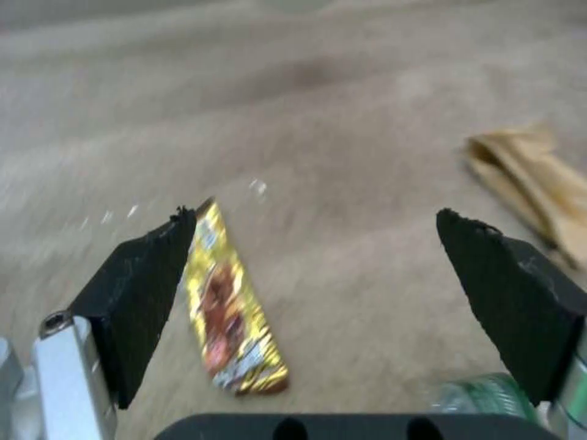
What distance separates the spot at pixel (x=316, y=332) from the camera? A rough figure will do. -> Approximately 34 centimeters
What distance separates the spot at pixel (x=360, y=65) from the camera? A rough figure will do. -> Approximately 57 centimeters
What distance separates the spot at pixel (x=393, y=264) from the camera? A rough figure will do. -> Approximately 38 centimeters
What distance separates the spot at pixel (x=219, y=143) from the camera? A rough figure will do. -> Approximately 48 centimeters
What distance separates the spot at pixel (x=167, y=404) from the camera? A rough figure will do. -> Approximately 30 centimeters
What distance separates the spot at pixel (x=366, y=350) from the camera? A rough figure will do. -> Approximately 33 centimeters
